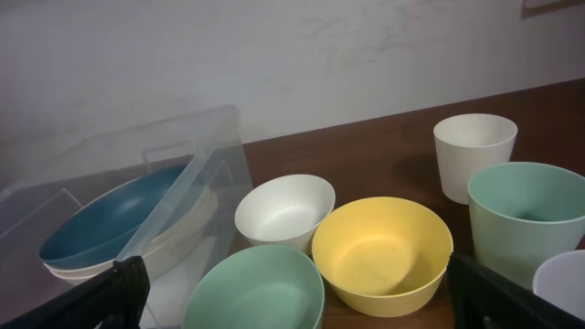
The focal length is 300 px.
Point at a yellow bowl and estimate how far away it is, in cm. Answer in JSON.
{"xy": [382, 240], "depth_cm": 31.8}
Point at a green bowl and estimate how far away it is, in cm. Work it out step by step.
Pixel: (259, 292)
Edges: (196, 286), (323, 286)
Apparent size = 323 - 196 = 127 px
Actual size ≈ 11.4 cm
Depth = focal length · actual size / apparent size = 300 · 11.4 / 127 = 26.9 cm
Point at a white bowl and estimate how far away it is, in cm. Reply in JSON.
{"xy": [281, 211], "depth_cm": 40.2}
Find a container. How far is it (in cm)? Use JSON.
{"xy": [71, 172], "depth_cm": 44.3}
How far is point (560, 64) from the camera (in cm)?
51.9
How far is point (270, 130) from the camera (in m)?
0.635
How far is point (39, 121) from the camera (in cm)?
67.5
